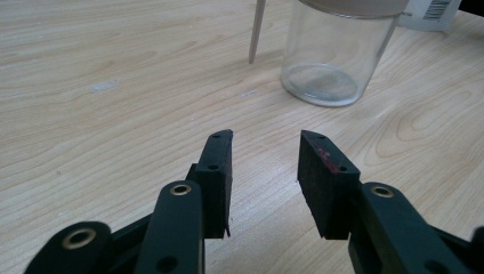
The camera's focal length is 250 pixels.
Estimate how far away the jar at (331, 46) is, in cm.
19.2
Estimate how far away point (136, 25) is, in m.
0.306
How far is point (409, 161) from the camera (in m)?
0.175
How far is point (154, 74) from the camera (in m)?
0.233
